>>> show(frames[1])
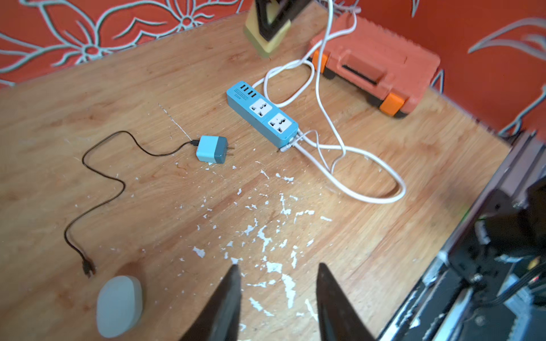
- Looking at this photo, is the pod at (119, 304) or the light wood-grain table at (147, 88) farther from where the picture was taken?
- The light wood-grain table
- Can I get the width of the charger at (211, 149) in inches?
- 1.9 inches
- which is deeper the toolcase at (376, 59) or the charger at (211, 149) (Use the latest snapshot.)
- The toolcase
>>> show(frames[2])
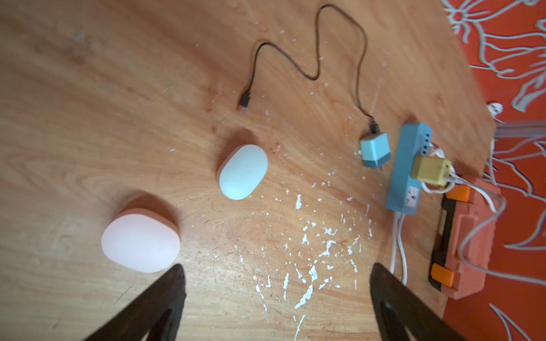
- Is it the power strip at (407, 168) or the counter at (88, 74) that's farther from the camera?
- The power strip
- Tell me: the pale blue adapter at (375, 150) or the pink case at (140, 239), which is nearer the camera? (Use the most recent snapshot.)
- The pink case
